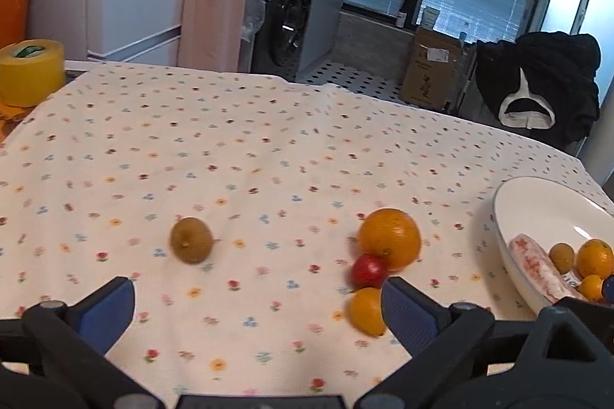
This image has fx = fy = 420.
Query: The yellow tape roll seen at [30, 72] stays put; to reach it, must the small red fruit seen at [369, 270] move farther from the camera or closer to it? Return JSON.
Result: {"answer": "farther"}
Query: From the camera's view, does the yellow tape roll seen at [30, 72] sit to the right or to the left of the small yellow-orange fruit seen at [366, 309]? Return JSON.
Result: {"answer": "left"}
Query: Which way along the image's horizontal axis does the small yellow-orange fruit seen at [366, 309] need to go to meet the brown-green fruit seen at [191, 239]? Reply with left or right. Return JSON.
Result: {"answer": "left"}
Query: Quick check: is the brown-green fruit seen at [191, 239] narrow enough for fingers that open to 1.2 cm? Return JSON.
Result: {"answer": false}
Query: Left or right: which way does the small red fruit seen at [369, 270] travel to reach the yellow tape roll seen at [30, 72] in this shot? Return JSON.
Result: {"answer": "left"}
